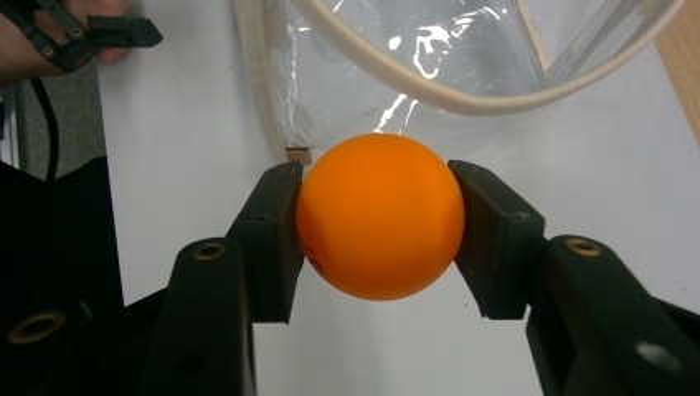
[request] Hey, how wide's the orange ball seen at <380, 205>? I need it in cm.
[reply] 4.2cm.
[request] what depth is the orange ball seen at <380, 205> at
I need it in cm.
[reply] 8.4cm.
